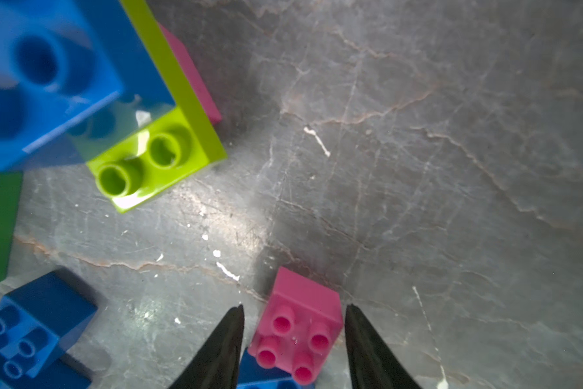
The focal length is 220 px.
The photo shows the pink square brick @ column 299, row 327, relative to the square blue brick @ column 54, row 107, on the right.
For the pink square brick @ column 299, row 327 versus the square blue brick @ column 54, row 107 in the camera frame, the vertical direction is down.
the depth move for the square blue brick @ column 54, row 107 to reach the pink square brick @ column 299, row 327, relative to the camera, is farther
